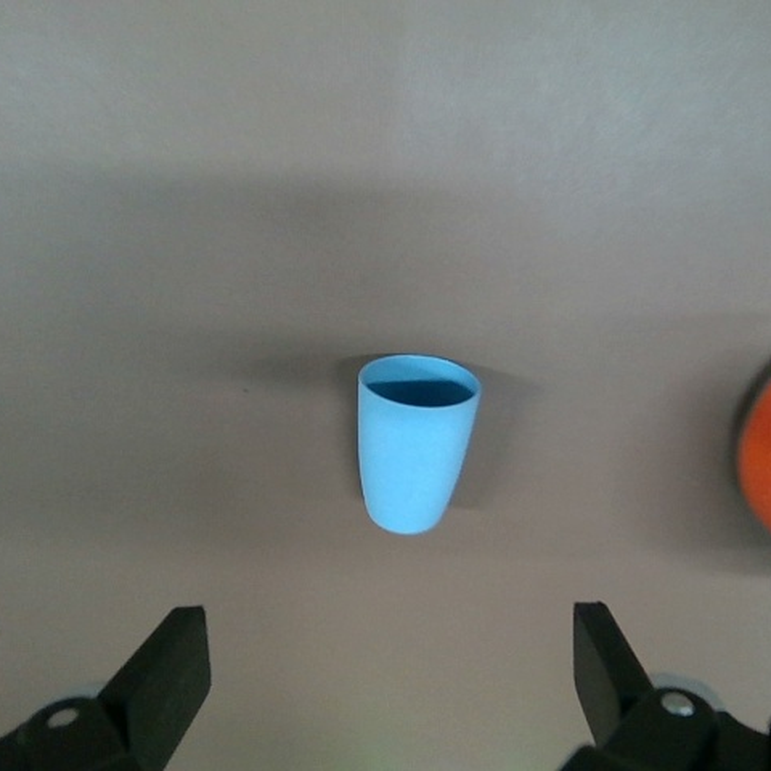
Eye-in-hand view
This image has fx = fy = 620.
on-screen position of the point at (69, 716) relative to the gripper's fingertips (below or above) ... below
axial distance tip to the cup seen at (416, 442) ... 8.7 in
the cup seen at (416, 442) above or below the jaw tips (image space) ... above
